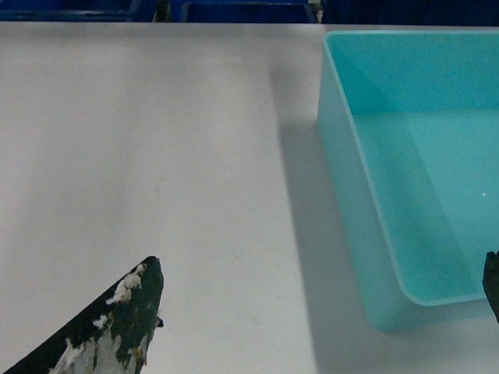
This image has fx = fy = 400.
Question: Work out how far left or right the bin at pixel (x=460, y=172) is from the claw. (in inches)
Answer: It comes to 6.3 inches to the right.

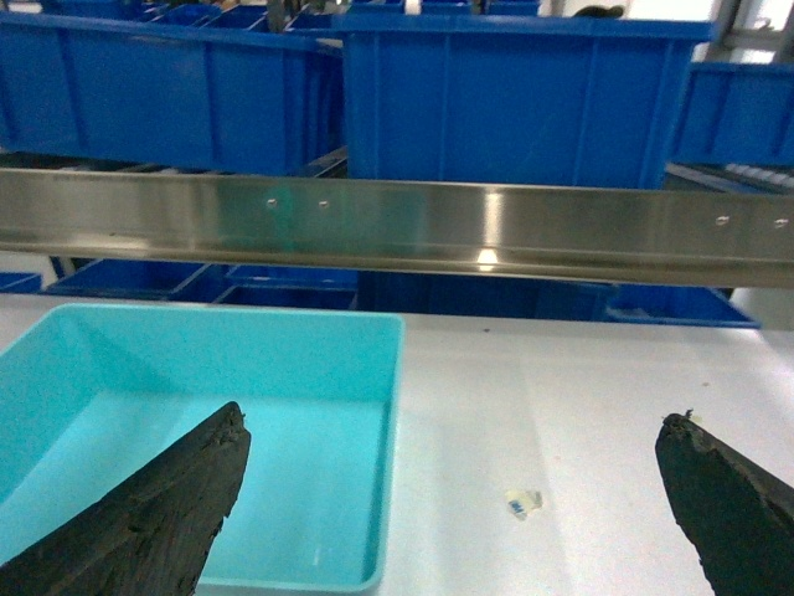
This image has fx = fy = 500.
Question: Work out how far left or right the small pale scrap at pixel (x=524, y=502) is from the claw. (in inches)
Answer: It comes to 3.2 inches to the right.

